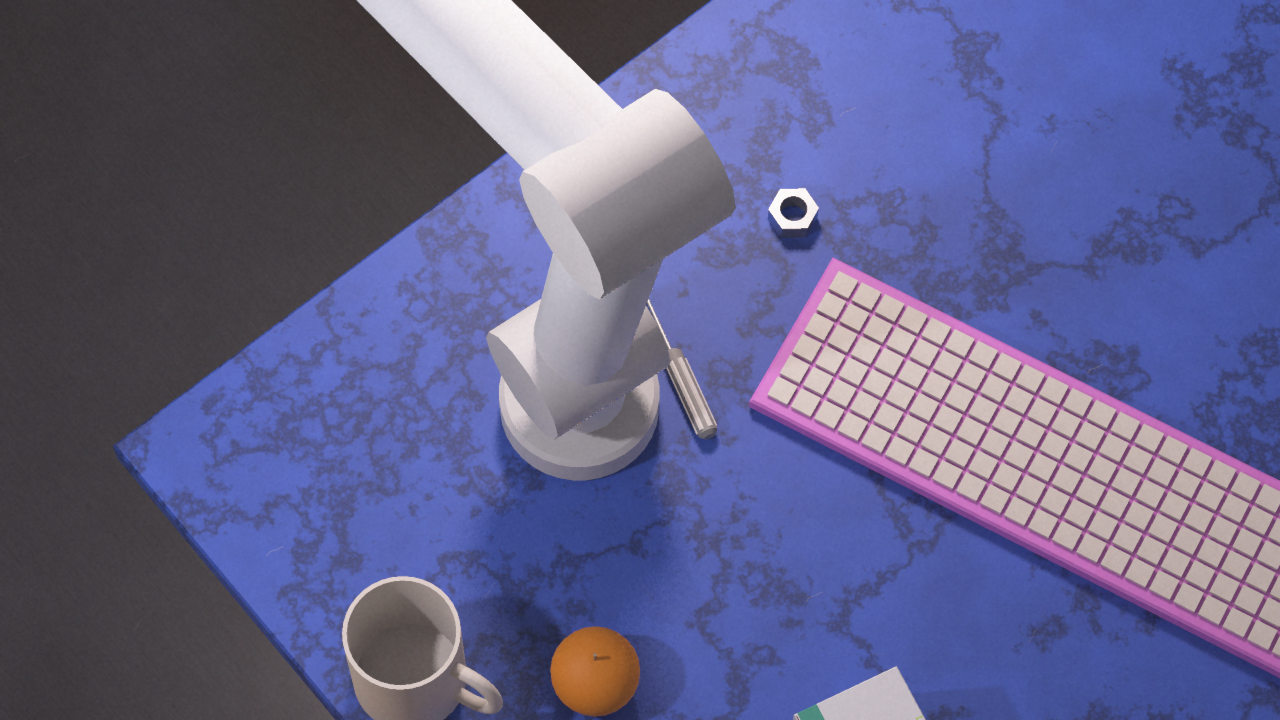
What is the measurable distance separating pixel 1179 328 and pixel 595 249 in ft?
2.200

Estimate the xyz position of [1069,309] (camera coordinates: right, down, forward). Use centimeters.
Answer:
(31.5, -3.7, 245.4)

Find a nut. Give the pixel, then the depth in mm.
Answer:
[793, 200], 2476 mm

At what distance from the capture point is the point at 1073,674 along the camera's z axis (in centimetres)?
234.8

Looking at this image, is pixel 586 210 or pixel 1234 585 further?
pixel 1234 585

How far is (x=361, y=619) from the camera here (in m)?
2.294

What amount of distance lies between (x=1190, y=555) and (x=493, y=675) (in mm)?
499

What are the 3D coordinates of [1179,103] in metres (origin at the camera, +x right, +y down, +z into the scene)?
(0.406, -0.193, 2.519)

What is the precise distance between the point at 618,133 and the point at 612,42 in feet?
4.838

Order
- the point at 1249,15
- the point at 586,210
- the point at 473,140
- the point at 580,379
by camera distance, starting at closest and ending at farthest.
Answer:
the point at 586,210
the point at 580,379
the point at 1249,15
the point at 473,140

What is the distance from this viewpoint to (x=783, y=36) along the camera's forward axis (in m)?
2.538

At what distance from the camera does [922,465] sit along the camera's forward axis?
7.837 ft

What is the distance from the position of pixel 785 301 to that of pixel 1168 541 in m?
0.329

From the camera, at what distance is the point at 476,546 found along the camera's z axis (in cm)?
238.1

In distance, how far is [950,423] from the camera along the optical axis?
2401mm

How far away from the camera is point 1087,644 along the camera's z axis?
2.357m

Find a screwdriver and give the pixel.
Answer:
(688, 388)

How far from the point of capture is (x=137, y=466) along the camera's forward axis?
2.402 meters

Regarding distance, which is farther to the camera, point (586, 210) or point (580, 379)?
point (580, 379)
